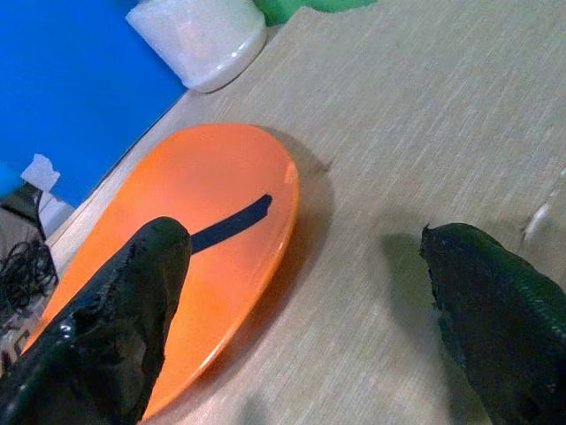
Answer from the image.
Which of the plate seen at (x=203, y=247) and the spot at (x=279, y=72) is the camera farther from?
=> the spot at (x=279, y=72)
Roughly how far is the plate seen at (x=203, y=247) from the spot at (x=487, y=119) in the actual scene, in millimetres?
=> about 158 millimetres
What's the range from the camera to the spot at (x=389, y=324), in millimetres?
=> about 123 millimetres
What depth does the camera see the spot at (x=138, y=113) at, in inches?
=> about 16 inches
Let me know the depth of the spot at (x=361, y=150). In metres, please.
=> about 0.18 metres
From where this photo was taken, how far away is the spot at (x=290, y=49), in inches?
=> about 12 inches
